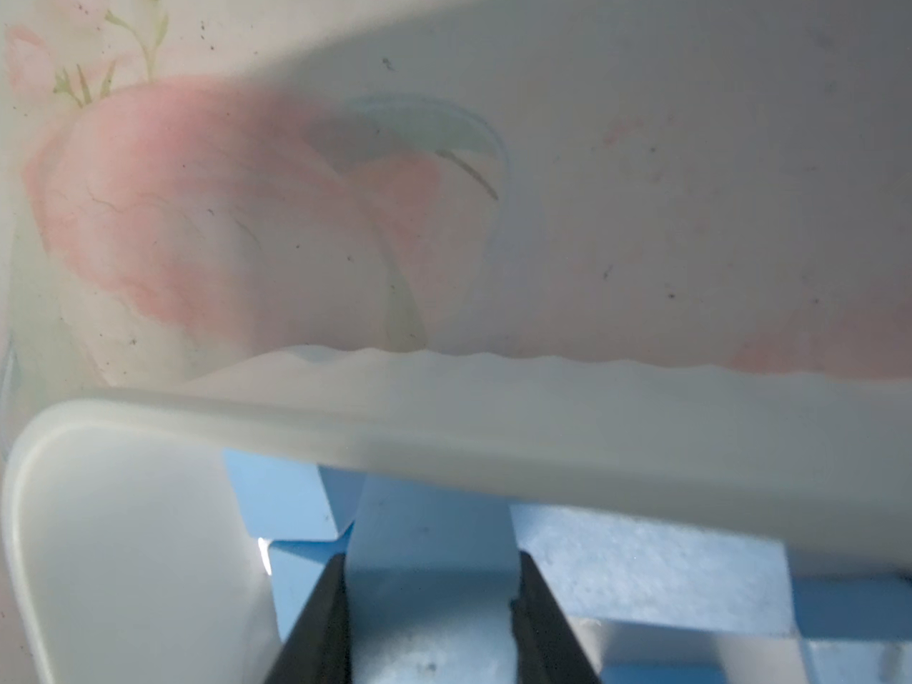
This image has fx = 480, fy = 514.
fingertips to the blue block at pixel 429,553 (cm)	1.7
